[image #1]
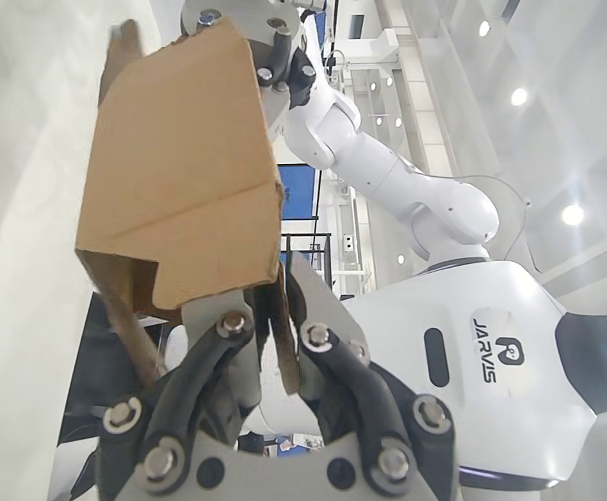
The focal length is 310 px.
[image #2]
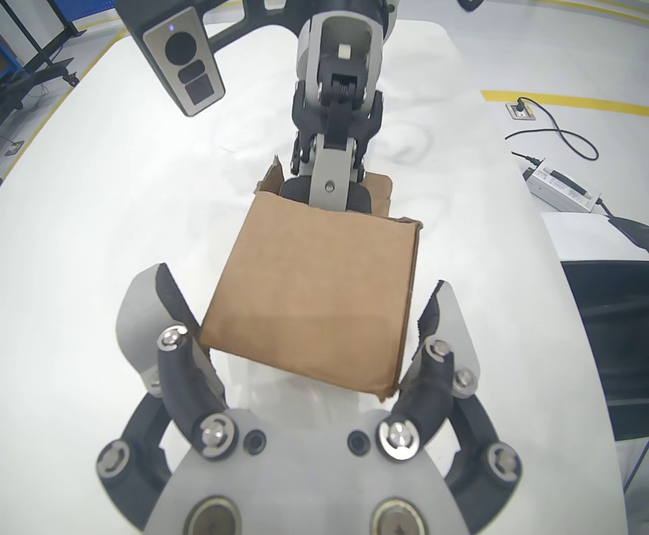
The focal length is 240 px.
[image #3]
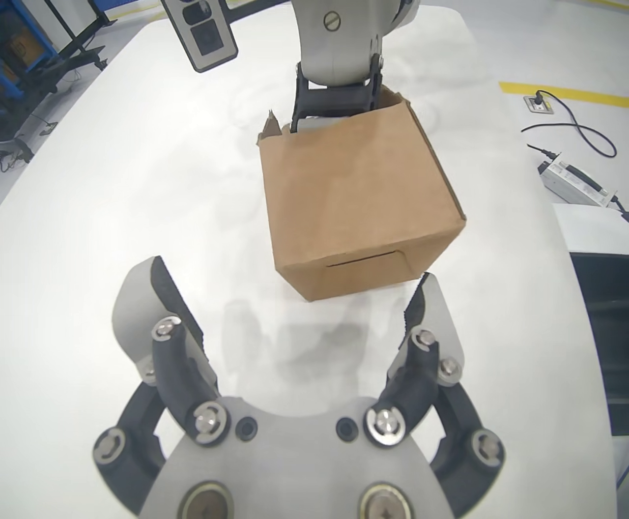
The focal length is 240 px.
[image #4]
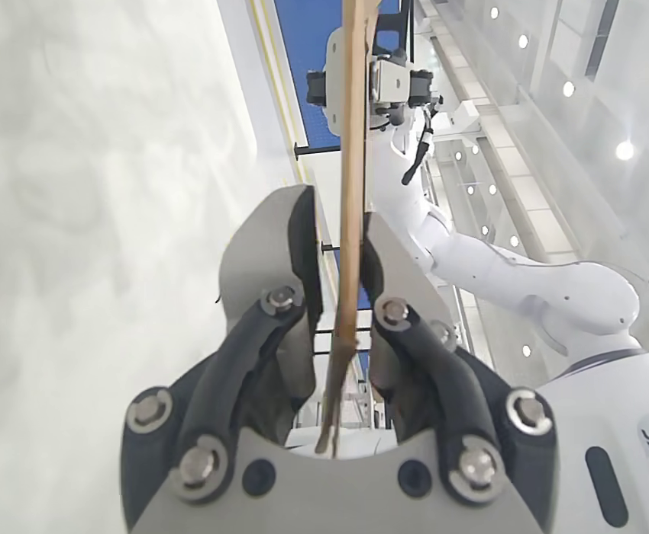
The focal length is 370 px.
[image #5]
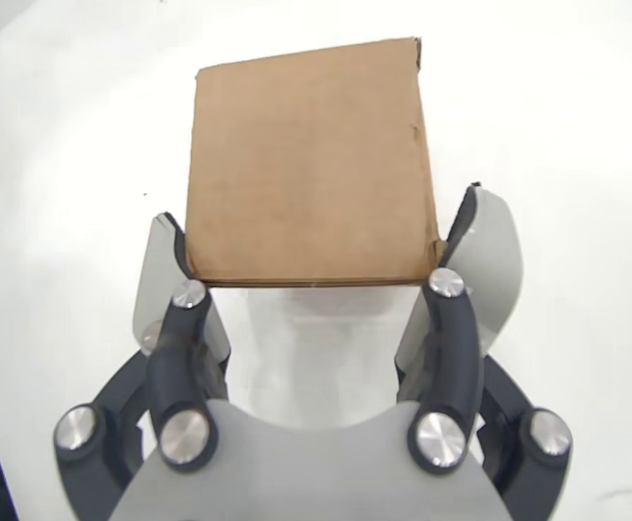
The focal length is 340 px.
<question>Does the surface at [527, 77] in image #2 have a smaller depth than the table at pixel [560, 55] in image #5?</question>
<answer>no</answer>
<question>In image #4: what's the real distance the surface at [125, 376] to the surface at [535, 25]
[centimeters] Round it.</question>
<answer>approx. 647 centimetres</answer>
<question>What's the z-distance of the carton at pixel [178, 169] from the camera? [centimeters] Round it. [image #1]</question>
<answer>approx. 10 centimetres</answer>
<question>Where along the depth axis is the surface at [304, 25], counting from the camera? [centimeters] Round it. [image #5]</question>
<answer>approx. 22 centimetres</answer>
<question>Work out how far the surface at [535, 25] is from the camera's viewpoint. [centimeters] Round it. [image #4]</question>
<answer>approx. 465 centimetres</answer>
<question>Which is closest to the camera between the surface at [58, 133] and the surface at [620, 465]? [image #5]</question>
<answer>the surface at [620, 465]</answer>
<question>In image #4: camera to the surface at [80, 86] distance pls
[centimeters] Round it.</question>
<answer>approx. 24 centimetres</answer>
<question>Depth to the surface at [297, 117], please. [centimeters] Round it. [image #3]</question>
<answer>approx. 14 centimetres</answer>
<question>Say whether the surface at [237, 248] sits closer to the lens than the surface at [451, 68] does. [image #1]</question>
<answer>yes</answer>
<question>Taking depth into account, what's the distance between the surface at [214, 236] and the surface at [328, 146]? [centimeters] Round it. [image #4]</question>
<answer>approx. 313 centimetres</answer>
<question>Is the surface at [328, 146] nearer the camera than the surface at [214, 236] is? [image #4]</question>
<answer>no</answer>
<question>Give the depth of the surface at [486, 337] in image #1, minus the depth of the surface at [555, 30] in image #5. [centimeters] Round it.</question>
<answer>18 centimetres</answer>
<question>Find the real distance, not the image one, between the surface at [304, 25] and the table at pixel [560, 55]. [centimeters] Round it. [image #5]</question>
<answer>approx. 17 centimetres</answer>
